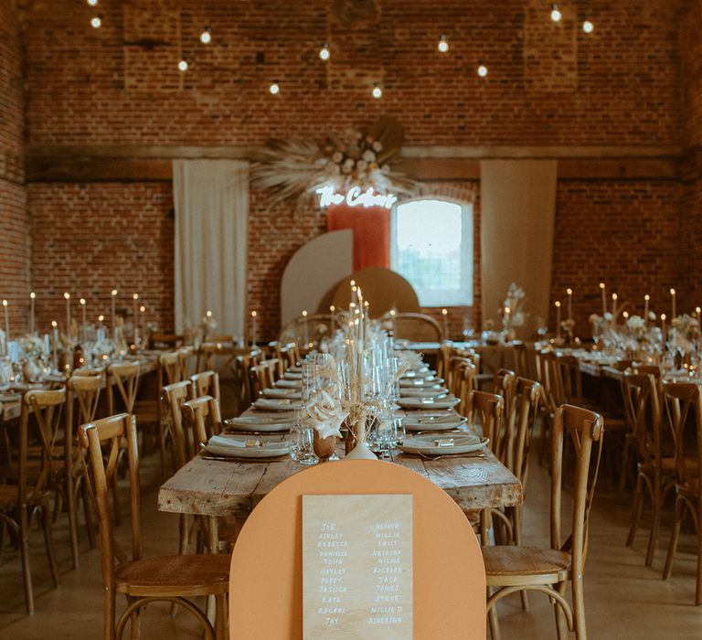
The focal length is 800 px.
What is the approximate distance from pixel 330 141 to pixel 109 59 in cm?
308

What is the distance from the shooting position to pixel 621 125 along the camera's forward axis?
34.4ft

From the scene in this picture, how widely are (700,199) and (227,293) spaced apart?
6.05 metres

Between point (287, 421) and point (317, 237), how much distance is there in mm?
7079

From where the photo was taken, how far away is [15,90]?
10.1 metres

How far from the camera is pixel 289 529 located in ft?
6.72

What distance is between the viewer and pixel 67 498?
178 inches

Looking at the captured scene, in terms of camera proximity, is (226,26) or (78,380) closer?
(78,380)

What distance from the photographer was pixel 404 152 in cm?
1039

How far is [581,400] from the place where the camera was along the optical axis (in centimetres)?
648

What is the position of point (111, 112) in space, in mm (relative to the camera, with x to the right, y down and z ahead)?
(-3128, -2722, 10461)

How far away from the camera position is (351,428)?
2.79 metres

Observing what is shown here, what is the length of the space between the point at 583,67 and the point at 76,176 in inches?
267

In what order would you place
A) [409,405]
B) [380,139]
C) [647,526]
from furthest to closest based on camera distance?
[380,139]
[647,526]
[409,405]

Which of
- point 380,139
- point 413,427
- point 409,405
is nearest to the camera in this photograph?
point 413,427

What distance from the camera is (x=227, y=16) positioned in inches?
410

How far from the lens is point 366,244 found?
10.4 metres

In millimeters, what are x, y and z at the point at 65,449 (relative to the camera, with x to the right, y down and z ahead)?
(-1566, 709, 4383)

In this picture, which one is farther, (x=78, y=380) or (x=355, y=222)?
(x=355, y=222)

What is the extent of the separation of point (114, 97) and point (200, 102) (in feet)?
3.70

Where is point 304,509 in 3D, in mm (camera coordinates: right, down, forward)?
(-118, 484, 2041)

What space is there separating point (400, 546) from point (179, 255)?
8795mm

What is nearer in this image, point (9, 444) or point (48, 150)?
point (9, 444)
